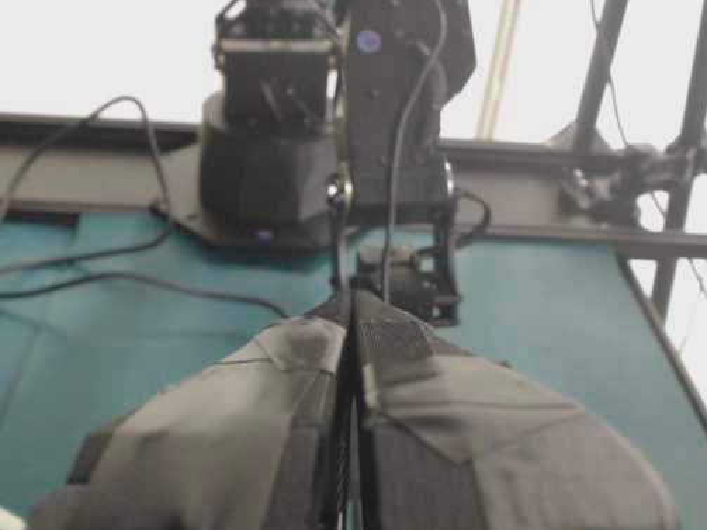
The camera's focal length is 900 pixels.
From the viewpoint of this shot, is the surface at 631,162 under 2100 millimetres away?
Yes
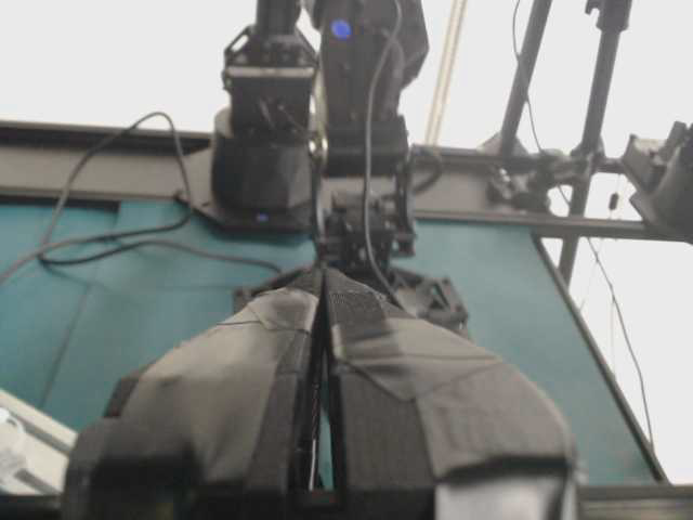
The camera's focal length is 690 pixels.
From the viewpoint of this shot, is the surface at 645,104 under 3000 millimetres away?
Yes
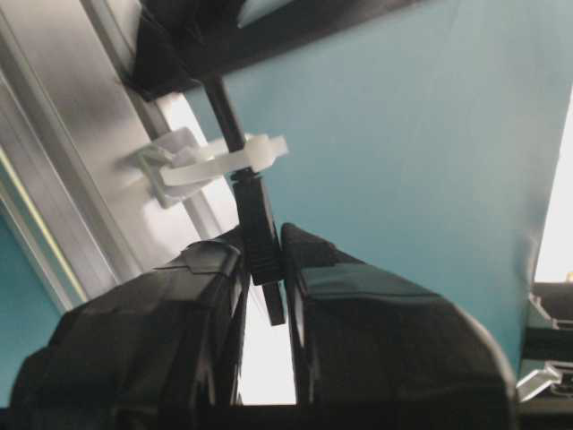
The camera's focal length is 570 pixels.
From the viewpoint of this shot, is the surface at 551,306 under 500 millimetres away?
Yes
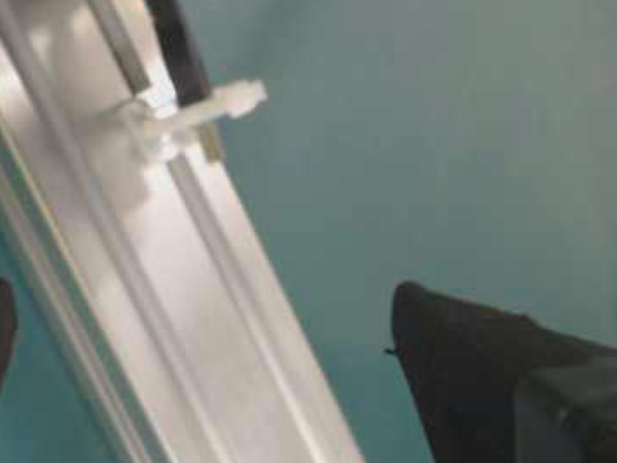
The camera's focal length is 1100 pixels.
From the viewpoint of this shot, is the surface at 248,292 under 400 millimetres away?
Yes
